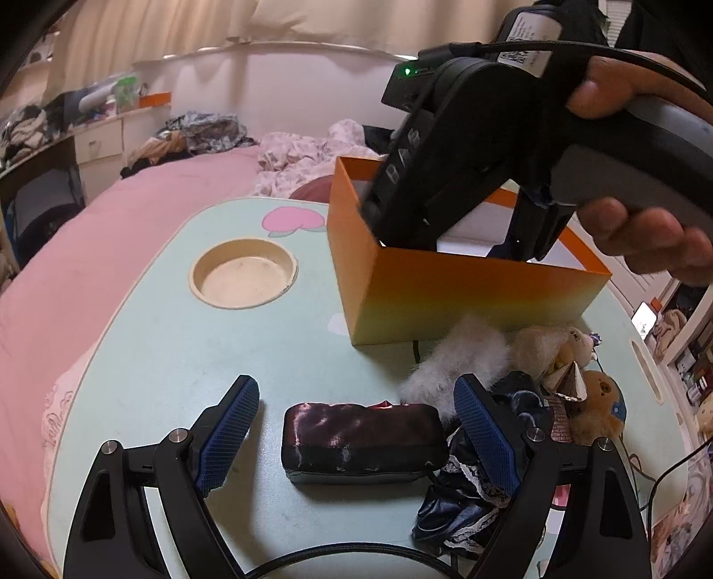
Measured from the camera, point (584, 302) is 17.4 centimeters away.
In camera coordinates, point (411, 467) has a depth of 7.6 centimeters.
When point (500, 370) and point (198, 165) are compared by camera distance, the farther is point (198, 165).
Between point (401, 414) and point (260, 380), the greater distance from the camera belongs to point (260, 380).
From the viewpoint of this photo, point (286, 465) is 7.1 centimeters away.
